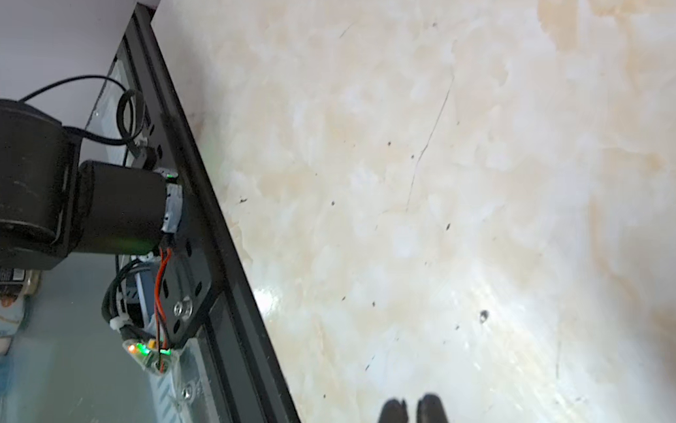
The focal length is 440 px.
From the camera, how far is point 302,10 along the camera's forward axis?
29.7 centimetres

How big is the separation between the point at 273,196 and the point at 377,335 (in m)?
0.119

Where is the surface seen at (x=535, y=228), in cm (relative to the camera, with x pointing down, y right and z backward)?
(0.6, 7.5, -15.8)

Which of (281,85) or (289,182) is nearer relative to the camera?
(289,182)

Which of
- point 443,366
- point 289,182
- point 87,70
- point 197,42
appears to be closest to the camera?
point 443,366

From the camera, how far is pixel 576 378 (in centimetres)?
14.2

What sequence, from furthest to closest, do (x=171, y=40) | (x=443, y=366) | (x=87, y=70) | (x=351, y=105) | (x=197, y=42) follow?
(x=87, y=70) → (x=171, y=40) → (x=197, y=42) → (x=351, y=105) → (x=443, y=366)

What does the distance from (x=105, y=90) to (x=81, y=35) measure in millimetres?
68

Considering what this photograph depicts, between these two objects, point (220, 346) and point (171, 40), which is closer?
point (220, 346)

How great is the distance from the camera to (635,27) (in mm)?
136

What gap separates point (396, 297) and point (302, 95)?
14.0 cm

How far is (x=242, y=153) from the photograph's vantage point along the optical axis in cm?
32.9

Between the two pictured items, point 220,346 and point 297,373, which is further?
point 220,346

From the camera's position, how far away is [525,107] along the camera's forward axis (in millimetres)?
166

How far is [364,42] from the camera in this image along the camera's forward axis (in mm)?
244

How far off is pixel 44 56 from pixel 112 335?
1.125 ft

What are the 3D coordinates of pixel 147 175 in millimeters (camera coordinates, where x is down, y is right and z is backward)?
(-28, -139, -361)

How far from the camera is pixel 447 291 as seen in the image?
7.28 inches

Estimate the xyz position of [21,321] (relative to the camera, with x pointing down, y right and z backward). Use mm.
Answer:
(133, -416, -691)

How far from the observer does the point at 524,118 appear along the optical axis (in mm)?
165

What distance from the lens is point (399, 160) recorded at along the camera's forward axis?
21.5 cm

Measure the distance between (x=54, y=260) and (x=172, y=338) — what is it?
87mm

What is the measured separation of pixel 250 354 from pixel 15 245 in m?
0.148
